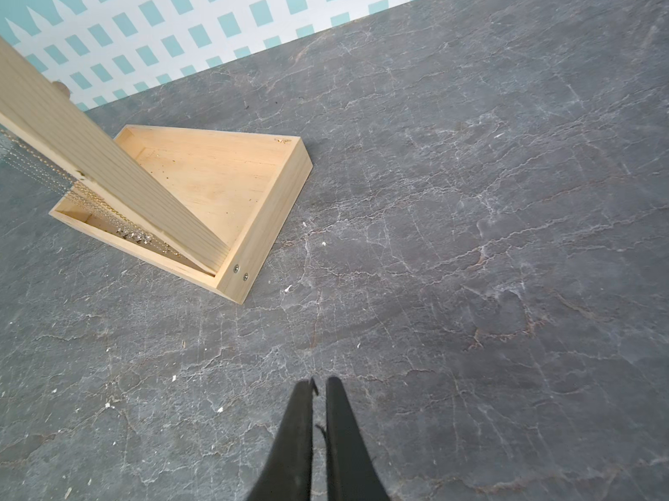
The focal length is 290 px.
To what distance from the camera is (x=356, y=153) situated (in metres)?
0.298

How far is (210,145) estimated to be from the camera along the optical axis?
13.24 inches

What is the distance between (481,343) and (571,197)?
0.125m

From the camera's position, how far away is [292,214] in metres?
0.281

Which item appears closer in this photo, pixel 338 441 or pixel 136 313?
pixel 338 441

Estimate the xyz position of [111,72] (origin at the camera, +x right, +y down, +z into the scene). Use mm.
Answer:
(-451, -335, 539)

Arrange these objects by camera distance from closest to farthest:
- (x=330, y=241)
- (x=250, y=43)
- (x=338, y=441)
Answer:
(x=338, y=441) → (x=330, y=241) → (x=250, y=43)

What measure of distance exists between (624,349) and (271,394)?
0.699ft

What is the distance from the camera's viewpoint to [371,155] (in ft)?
0.952

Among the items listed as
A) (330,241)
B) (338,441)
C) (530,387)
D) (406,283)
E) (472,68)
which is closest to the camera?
(338,441)

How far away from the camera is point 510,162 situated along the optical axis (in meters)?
0.244

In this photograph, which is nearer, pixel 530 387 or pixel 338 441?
pixel 338 441

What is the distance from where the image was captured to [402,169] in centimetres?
27.1

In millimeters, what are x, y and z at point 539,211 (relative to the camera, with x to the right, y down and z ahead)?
(149, -27, 219)

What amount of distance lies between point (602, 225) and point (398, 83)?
0.772 feet

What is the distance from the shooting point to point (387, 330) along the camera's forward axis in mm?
207

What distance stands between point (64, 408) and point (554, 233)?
42.2 centimetres

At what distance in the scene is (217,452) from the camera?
0.648 feet

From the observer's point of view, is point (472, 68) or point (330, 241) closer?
point (330, 241)

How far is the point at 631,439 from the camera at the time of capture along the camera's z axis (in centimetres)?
15.3

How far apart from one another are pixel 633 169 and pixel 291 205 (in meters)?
0.265

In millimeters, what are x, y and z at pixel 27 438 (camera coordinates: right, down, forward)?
(-271, 154, 241)

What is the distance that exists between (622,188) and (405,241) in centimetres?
15.1
